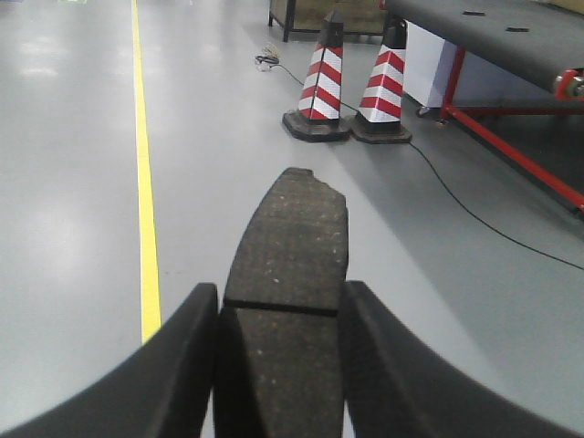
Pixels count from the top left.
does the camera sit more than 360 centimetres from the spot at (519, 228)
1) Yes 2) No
2
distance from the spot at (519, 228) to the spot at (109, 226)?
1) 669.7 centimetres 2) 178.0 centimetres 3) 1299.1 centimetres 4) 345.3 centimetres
2
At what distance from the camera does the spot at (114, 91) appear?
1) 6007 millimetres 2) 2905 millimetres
2
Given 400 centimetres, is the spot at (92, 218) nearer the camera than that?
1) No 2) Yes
2
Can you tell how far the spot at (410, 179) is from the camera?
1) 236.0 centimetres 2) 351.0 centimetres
1
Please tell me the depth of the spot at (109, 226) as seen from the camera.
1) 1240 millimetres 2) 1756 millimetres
2
